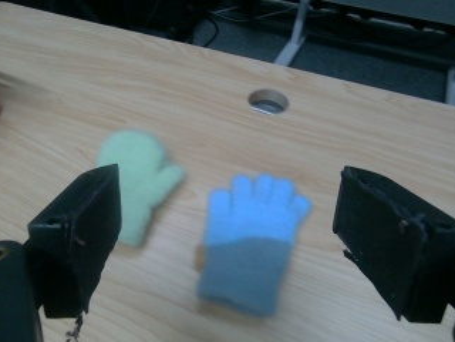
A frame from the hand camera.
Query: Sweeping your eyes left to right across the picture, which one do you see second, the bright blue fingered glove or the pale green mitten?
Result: The bright blue fingered glove
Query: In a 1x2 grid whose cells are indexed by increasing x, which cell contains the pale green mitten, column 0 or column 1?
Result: Column 0
